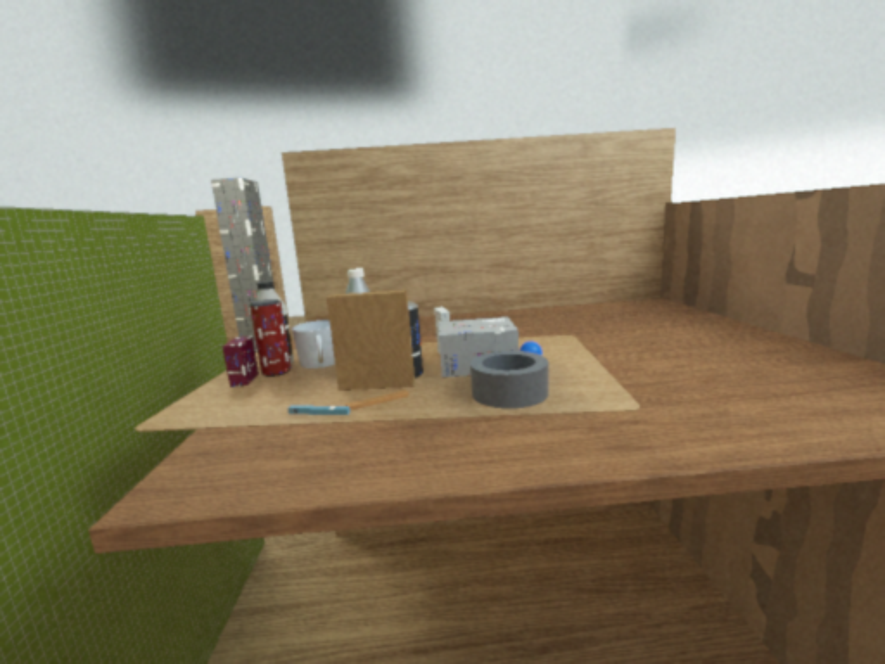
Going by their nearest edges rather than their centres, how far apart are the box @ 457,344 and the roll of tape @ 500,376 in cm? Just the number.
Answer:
3.3
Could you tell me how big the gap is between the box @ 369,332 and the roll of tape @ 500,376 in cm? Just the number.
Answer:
9.7
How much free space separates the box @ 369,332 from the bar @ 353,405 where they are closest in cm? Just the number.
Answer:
2.7
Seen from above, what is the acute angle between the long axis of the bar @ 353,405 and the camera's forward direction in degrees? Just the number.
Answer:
65
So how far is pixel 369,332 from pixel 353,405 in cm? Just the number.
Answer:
11.6
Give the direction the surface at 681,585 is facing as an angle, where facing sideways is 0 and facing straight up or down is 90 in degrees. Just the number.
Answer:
90
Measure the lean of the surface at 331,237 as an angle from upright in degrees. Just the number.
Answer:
0
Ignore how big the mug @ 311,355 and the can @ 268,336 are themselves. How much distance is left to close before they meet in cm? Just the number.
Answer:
1.6
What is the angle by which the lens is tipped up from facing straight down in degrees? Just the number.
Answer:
76
